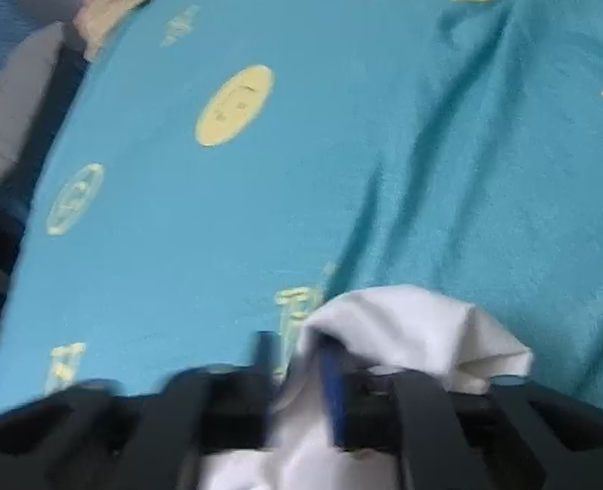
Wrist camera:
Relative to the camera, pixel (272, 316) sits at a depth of 9.6 in.
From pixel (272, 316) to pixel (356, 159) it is 3.3 in.
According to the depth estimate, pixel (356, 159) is 10.3 in from the camera.
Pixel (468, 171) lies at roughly 8.5 in from the camera.
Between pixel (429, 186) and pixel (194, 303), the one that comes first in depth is pixel (429, 186).
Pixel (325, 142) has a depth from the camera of 11.2 in.
